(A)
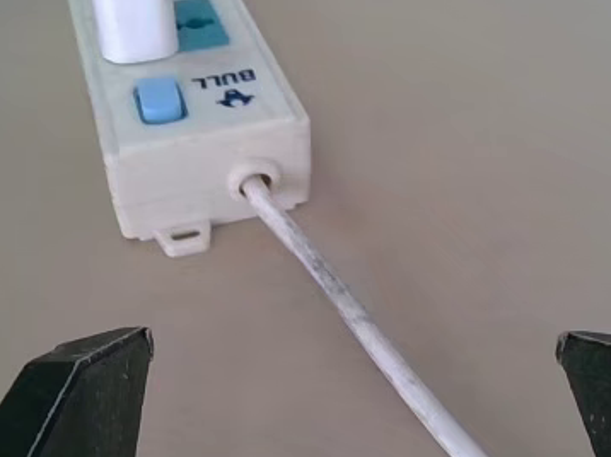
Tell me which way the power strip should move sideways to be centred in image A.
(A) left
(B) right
(B) right
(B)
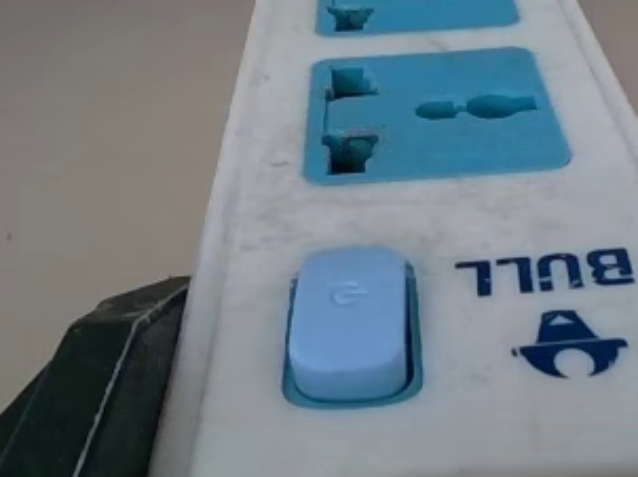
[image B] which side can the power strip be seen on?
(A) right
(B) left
(A) right
